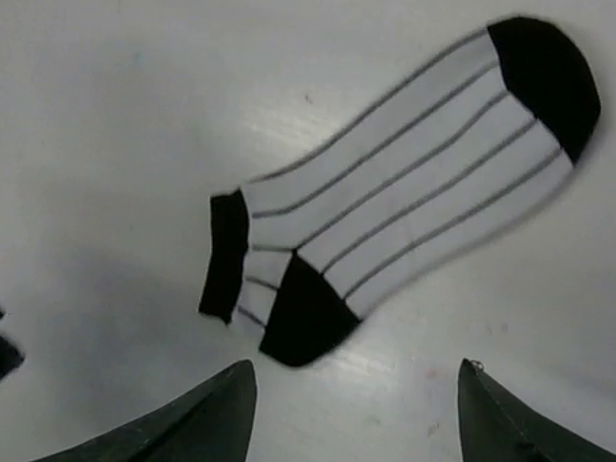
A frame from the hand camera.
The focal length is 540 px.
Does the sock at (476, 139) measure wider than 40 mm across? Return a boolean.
True

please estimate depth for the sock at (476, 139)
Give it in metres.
About 0.244 m.

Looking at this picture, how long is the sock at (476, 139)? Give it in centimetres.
About 22.1 cm.

